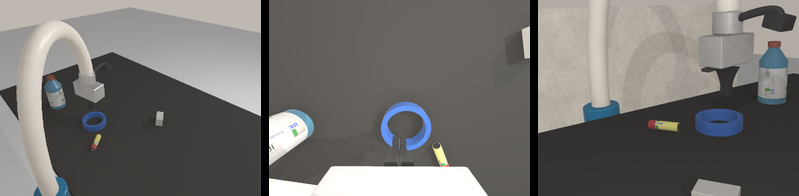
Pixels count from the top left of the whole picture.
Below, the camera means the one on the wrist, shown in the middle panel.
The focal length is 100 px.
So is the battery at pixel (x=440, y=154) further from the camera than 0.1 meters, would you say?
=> Yes
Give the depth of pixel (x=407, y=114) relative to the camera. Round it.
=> 0.21 meters
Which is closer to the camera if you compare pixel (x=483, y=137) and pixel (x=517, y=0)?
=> Pixel (x=517, y=0)
